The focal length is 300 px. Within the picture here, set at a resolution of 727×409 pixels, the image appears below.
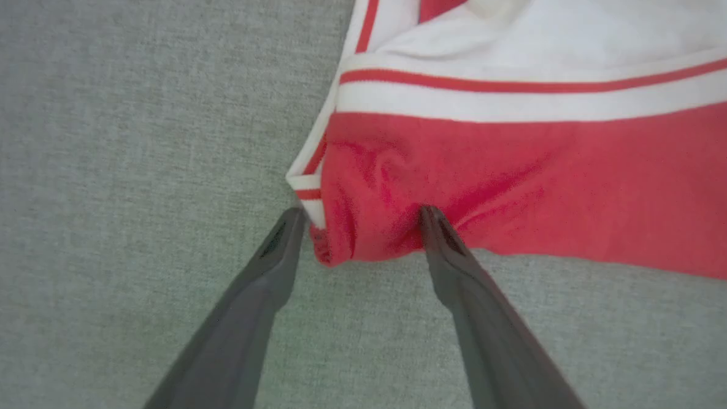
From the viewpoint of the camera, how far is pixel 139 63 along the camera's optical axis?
0.099 meters

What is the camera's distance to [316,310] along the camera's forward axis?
0.110 meters

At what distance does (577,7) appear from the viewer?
10.5 centimetres

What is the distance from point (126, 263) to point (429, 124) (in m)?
0.117

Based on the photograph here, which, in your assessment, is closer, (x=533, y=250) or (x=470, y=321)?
(x=470, y=321)

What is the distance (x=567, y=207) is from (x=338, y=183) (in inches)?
3.30

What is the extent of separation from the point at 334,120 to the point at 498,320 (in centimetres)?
7.3

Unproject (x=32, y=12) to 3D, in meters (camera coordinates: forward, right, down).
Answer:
(0.096, -0.124, -0.072)

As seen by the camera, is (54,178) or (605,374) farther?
(605,374)

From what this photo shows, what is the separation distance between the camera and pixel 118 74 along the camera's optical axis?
0.099 meters

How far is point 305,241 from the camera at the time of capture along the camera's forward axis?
10.8 centimetres

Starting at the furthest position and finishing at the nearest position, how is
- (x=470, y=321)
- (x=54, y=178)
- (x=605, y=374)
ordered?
(x=605, y=374)
(x=54, y=178)
(x=470, y=321)

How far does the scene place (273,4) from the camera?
0.336 feet

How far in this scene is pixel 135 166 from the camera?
0.101m

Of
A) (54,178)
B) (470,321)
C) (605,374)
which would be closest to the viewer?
(470,321)

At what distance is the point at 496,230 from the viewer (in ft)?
0.361

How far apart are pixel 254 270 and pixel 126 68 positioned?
8.9 centimetres

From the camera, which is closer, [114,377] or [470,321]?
[470,321]

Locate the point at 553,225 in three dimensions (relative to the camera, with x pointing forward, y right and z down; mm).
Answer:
(112, 70, 8)

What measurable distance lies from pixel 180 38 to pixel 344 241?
0.304ft

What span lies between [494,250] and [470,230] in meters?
0.013

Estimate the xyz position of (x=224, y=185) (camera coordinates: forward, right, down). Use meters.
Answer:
(0.104, -0.049, -0.007)

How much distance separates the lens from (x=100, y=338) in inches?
4.09
